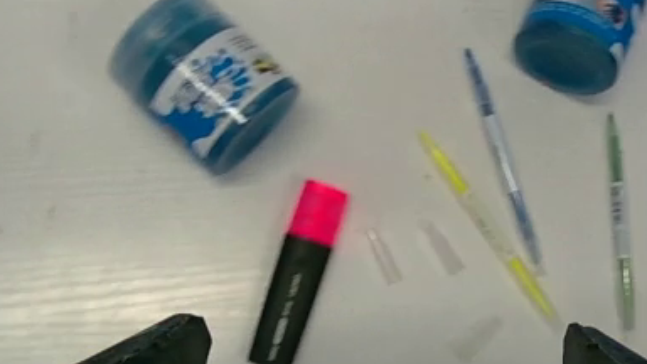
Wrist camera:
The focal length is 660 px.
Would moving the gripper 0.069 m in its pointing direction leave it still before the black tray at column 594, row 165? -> no black tray in this image
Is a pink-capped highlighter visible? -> yes
